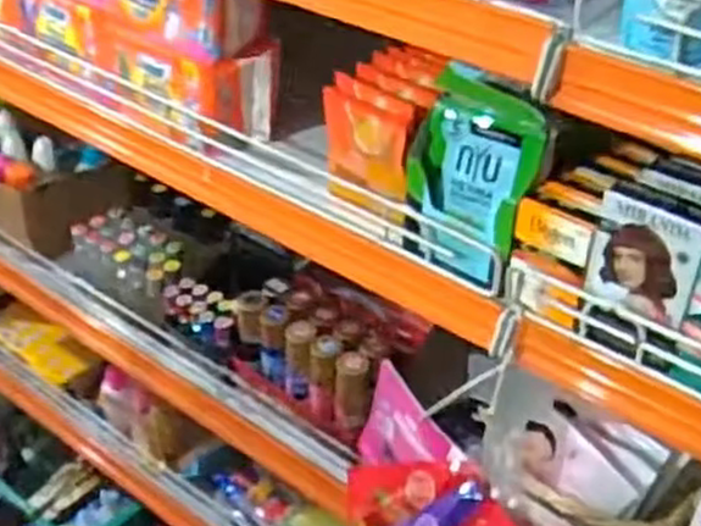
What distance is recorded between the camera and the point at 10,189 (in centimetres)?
108.6

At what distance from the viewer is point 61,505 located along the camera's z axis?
137.8cm

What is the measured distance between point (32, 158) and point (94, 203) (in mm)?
159

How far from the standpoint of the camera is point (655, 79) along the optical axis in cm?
48.7

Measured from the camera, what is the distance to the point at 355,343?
0.853 metres

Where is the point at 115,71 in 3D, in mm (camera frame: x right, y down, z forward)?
(-204, -166, 798)

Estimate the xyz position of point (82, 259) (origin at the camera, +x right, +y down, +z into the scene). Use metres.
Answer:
(-0.302, -0.003, 1.030)

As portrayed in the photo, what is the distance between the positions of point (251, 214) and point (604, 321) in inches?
12.65

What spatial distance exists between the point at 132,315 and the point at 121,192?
0.145 metres

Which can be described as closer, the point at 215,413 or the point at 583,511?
the point at 583,511

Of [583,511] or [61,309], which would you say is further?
[61,309]

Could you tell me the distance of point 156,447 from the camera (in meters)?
1.141

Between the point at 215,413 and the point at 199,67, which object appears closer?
the point at 199,67

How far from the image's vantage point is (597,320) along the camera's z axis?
1.887 ft

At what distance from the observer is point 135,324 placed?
1.033 meters

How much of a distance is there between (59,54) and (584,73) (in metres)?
0.527

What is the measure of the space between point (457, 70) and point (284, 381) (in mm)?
400

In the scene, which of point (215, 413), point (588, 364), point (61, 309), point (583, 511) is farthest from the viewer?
point (61, 309)

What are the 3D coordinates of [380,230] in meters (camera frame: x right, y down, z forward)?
(0.023, -0.024, 0.678)

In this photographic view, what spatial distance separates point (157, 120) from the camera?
0.786 m

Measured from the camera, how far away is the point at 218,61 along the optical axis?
0.719m

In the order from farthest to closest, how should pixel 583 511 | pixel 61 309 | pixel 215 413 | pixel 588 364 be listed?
pixel 61 309 → pixel 215 413 → pixel 583 511 → pixel 588 364

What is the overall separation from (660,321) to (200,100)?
39.9cm
